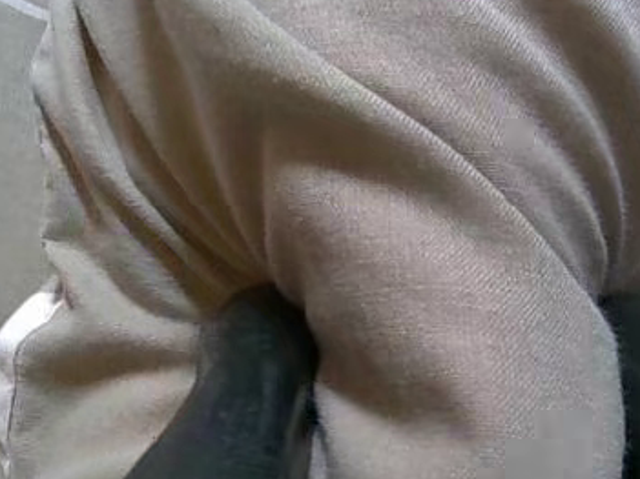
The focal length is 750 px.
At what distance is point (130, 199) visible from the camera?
0.106m

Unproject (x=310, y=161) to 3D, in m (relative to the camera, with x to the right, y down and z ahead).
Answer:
(-0.001, -0.008, 0.076)

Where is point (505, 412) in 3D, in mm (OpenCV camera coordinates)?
(16, 15, 62)

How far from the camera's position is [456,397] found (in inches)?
2.51

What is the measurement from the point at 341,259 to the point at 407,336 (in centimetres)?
1.1

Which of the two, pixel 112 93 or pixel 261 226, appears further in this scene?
pixel 112 93

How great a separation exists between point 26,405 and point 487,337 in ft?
0.268

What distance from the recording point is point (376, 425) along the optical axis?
6.9 centimetres

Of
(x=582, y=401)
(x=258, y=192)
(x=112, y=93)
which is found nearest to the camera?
(x=582, y=401)

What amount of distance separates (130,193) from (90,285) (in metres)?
0.018

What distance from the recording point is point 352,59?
0.076 metres

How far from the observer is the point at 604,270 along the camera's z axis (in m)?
0.080

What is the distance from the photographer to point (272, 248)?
8.4 centimetres

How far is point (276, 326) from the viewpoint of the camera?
0.266 ft

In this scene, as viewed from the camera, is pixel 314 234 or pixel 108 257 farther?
pixel 108 257

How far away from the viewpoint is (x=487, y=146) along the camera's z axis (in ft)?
0.237

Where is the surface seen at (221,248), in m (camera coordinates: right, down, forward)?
(-0.013, 0.001, 0.101)

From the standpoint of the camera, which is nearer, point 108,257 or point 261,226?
point 261,226

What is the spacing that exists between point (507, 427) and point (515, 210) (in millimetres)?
21

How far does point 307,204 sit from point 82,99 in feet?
0.158

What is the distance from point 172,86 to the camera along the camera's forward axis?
0.312 ft

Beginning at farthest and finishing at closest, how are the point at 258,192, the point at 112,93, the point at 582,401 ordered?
1. the point at 112,93
2. the point at 258,192
3. the point at 582,401
